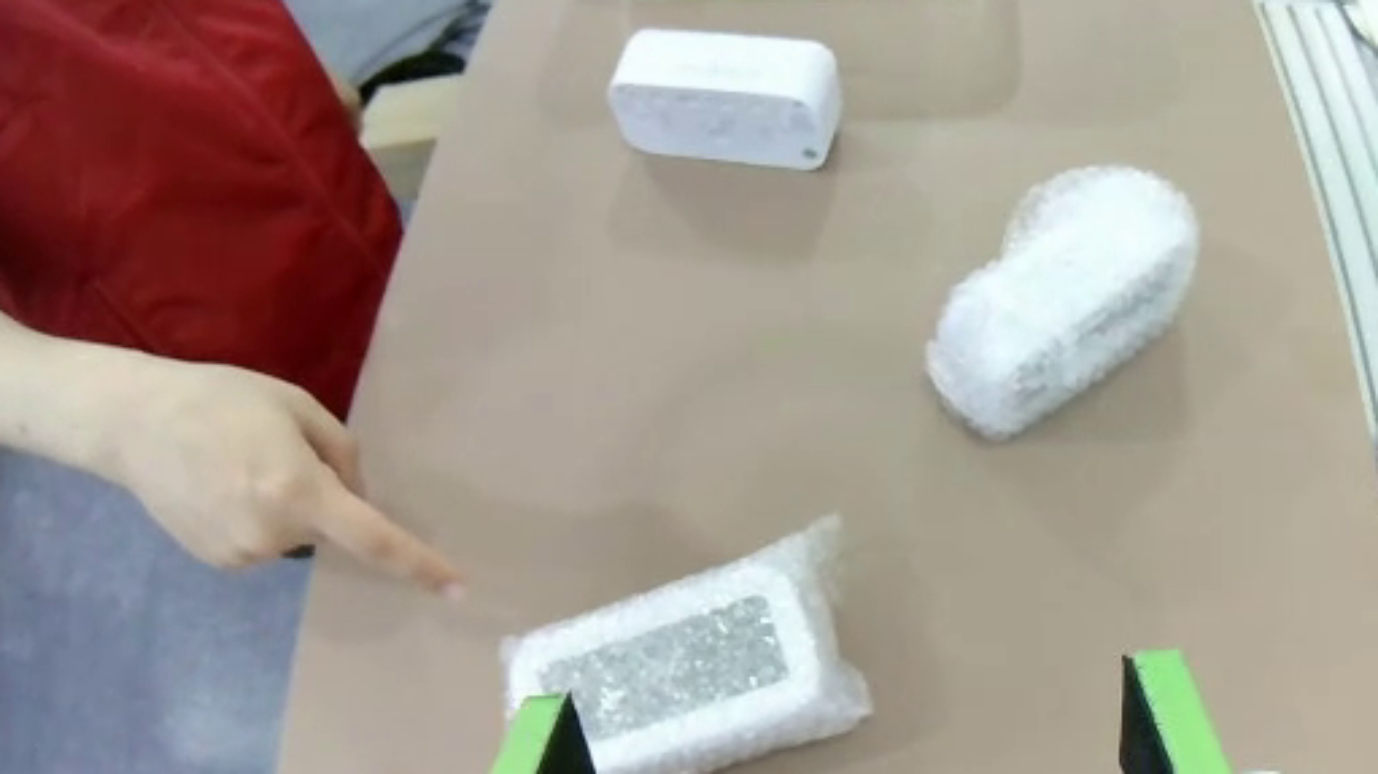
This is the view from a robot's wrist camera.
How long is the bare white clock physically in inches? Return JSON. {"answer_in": 5.5}
